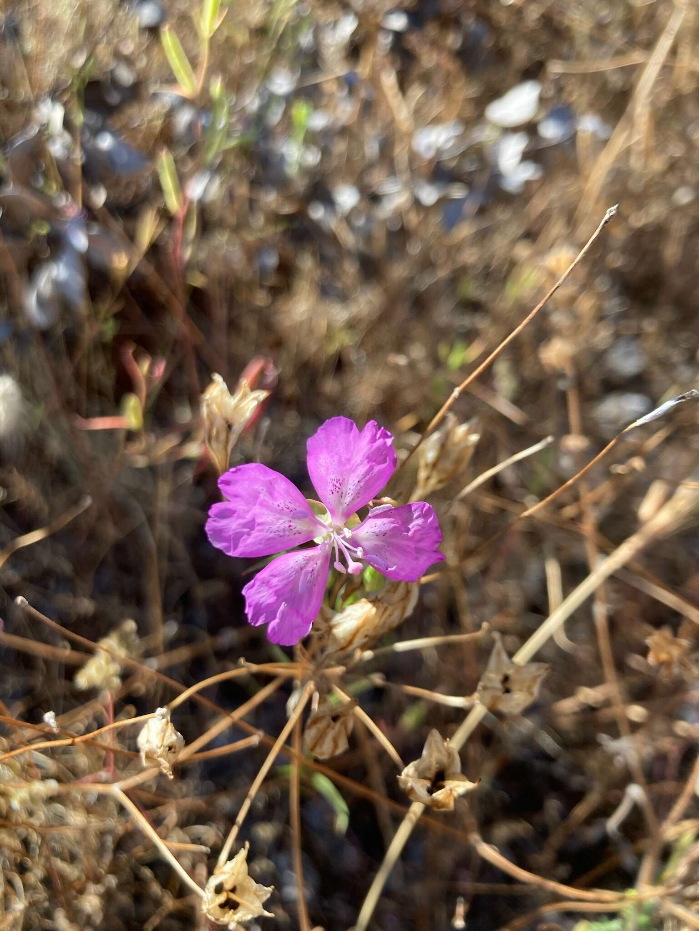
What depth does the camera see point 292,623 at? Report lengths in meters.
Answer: 0.120
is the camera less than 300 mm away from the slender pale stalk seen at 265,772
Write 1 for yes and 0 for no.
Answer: 1
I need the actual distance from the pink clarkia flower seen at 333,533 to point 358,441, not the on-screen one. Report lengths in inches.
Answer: 0.5
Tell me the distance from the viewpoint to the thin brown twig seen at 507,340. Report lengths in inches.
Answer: 4.5
